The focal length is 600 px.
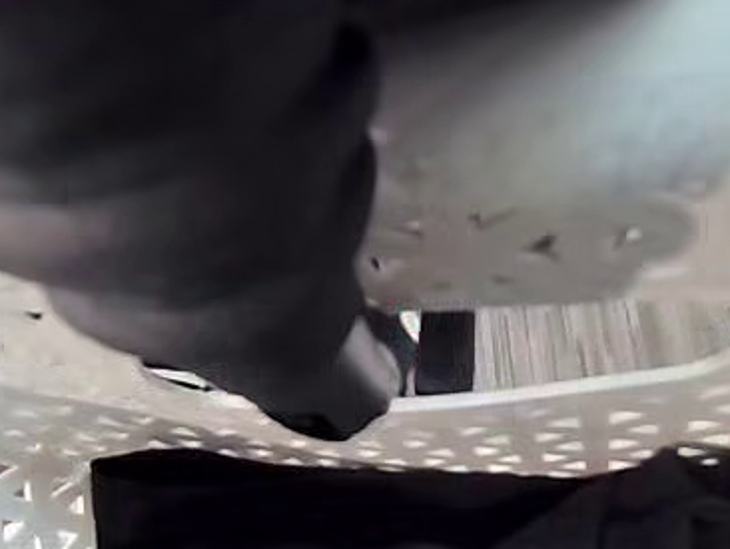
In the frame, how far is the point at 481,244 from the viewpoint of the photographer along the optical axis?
0.085m

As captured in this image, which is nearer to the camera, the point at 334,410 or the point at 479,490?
the point at 334,410

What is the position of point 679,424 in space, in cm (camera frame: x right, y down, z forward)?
(8.2, 3.9, 14.6)

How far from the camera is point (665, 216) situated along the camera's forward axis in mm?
75

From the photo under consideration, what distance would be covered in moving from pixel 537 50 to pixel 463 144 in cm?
1.2

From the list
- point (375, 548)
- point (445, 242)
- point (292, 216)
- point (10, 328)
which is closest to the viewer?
point (292, 216)

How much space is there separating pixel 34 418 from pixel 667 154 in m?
0.175

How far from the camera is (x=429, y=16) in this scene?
6.2 centimetres

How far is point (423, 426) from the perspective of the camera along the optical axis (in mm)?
151

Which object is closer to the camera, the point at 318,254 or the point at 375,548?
the point at 318,254

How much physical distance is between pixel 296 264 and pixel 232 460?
0.151m

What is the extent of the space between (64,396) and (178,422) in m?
0.029

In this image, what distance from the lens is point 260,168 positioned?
5.1 centimetres

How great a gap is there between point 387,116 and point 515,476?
14.1cm

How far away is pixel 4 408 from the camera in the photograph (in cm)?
17.1

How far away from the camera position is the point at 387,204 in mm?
77

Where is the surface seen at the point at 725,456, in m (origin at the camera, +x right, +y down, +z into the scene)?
(0.101, 0.051, 0.156)

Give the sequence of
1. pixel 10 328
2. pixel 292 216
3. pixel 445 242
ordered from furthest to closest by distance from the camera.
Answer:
pixel 10 328, pixel 445 242, pixel 292 216

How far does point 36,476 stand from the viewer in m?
0.206

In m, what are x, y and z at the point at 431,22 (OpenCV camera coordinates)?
(0.007, -0.025, 0.063)

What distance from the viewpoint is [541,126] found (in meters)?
0.065

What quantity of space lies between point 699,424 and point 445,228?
108mm

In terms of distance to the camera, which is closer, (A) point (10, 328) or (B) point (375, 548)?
(A) point (10, 328)
